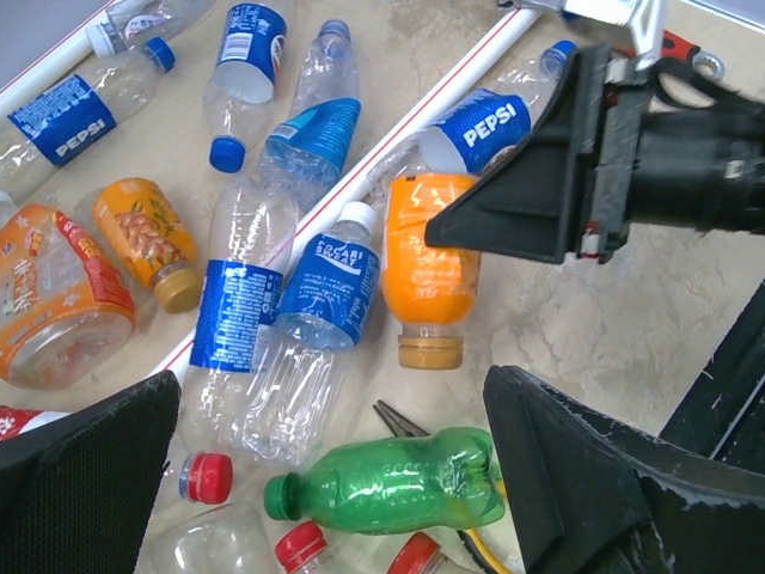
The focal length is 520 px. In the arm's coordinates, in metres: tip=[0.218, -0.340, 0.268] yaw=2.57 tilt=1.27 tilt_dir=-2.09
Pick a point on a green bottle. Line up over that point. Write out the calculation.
Green bottle: pixel (392, 484)
Where the gripper would land: (401, 457)
Error right in the image ≈ -0.006 m
Error up in the image ≈ -0.016 m
Image right, in the arm's axes = (cos(yaw), sin(yaw)) = (cos(2.57), sin(2.57)) = (-0.841, 0.541)
Image up, in the arm's axes = (-sin(yaw), cos(yaw)) = (-0.541, -0.841)
Move = error right × image right + error up × image up = -0.006 × (-0.841, 0.541) + (-0.016) × (-0.541, -0.841) = (0.014, 0.010) m
Goal = tip + move = (0.218, -0.340) + (0.014, 0.010) = (0.232, -0.330) m
Length of the move = √(0.014² + 0.010²) = 0.017 m
Lined up before moving (within 0.02 m)? 0.017 < 0.02, so yes
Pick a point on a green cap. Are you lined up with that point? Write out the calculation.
Green cap: pixel (280, 489)
Where the gripper would land: (401, 457)
Error right in the image ≈ -0.088 m
Error up in the image ≈ -0.017 m
Image right, in the arm's axes = (cos(yaw), sin(yaw)) = (cos(2.57), sin(2.57)) = (-0.841, 0.541)
Image up, in the arm's axes = (-sin(yaw), cos(yaw)) = (-0.541, -0.841)
Move = error right × image right + error up × image up = -0.088 × (-0.841, 0.541) + (-0.017) × (-0.541, -0.841) = (0.083, -0.033) m
Goal = tip + move = (0.218, -0.340) + (0.083, -0.033) = (0.301, -0.373) m
Length of the move = √(0.083² + (-0.033)²) = 0.089 m
Lined up (within 0.02 m)? 0.089 ≥ 0.02, so no
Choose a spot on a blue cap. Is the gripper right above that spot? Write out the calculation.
Blue cap: pixel (227, 154)
Where the gripper would land: (401, 457)
Error right in the image ≈ -0.149 m
Error up in the image ≈ 0.259 m
Image right, in the arm's axes = (cos(yaw), sin(yaw)) = (cos(2.57), sin(2.57)) = (-0.841, 0.541)
Image up, in the arm's axes = (-sin(yaw), cos(yaw)) = (-0.541, -0.841)
Move = error right × image right + error up × image up = -0.149 × (-0.841, 0.541) + 0.259 × (-0.541, -0.841) = (-0.015, -0.298) m
Goal = tip + move = (0.218, -0.340) + (-0.015, -0.298) = (0.203, -0.638) m
Length of the move = √((-0.015)² + (-0.298)²) = 0.298 m
Lined up (within 0.02 m)? 0.298 ≥ 0.02, so no
